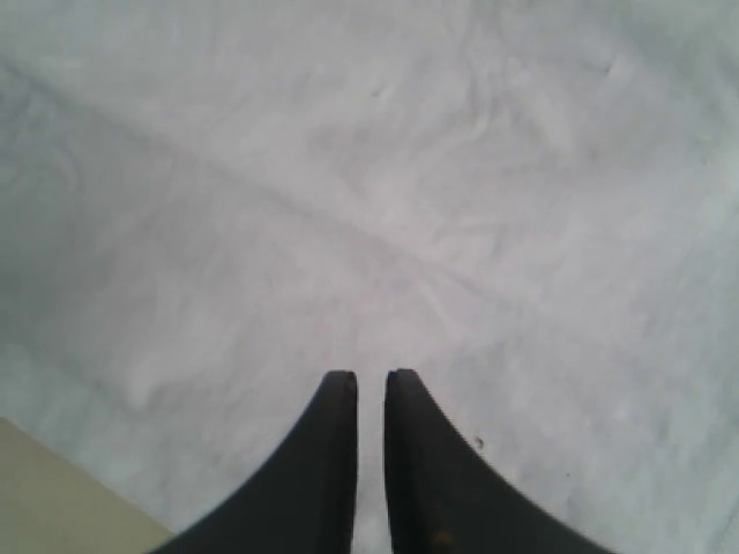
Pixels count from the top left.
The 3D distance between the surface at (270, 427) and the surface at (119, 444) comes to 52 mm.
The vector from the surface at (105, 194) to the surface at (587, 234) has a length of 159 mm.
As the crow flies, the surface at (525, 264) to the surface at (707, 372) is 63 mm.
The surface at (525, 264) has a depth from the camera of 186 mm.
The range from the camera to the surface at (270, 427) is 187 mm.
